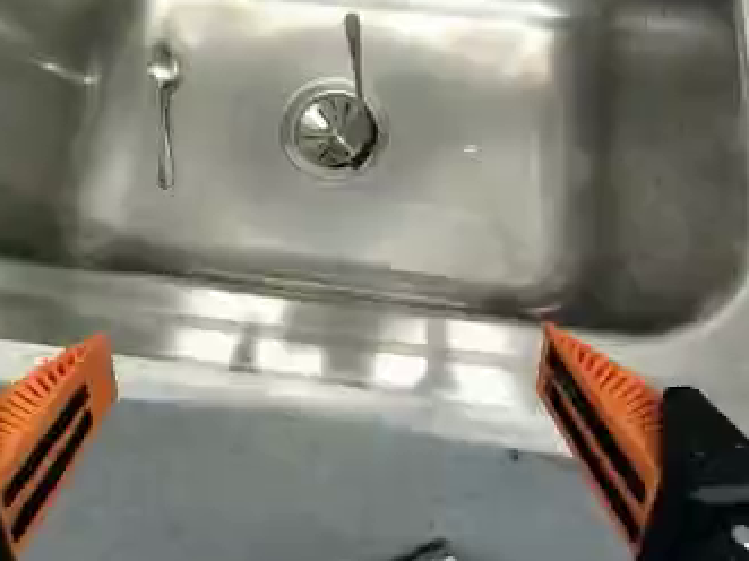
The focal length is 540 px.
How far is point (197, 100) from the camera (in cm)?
58.2
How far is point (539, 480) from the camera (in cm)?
108.6
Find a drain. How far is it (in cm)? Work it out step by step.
Position in the image: (333, 136)
Endpoints: (295, 93), (364, 168)
Apparent span = sqrt((364 - 295)**2 + (168 - 93)**2) = 102 px
Real span ~ 11.2 cm
Distance = focal length * real span / apparent span = 540 * 11.2 / 102 = 59.3 cm
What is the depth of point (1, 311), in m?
0.319
